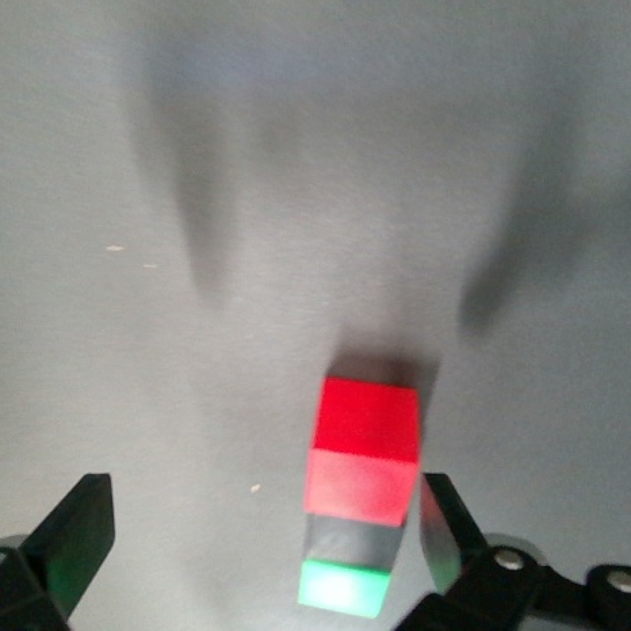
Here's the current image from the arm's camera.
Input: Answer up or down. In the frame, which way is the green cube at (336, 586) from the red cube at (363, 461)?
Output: down
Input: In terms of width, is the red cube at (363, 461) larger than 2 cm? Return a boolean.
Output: true
